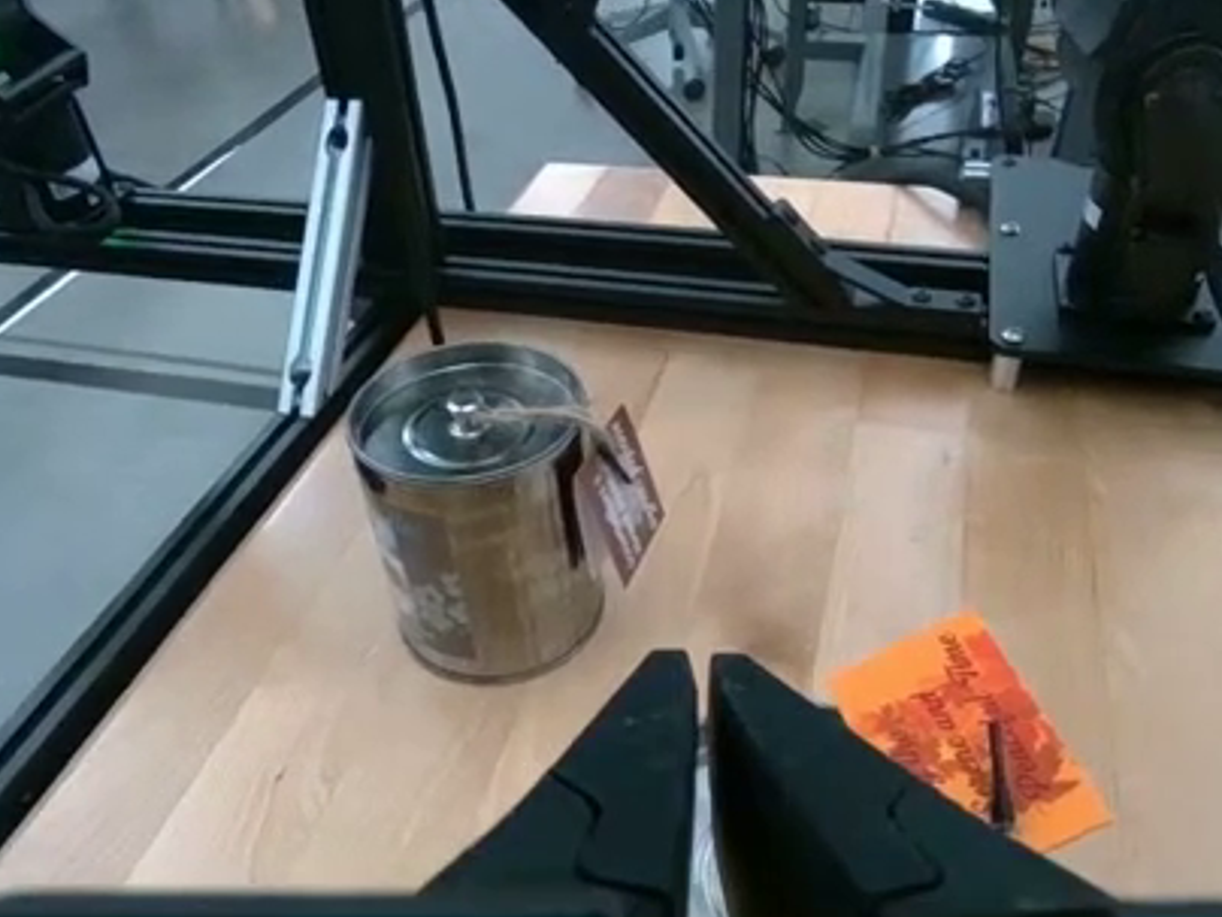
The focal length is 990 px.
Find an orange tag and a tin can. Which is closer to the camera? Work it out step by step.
Orange tag: at (927, 694), depth ≈ 20.2 cm
Tin can: at (470, 446), depth ≈ 29.5 cm
Compare the depths: 20.2 < 29.5
Closer: orange tag
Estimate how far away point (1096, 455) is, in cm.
41.0
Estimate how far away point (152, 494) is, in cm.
172.1
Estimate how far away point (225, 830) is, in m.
0.304
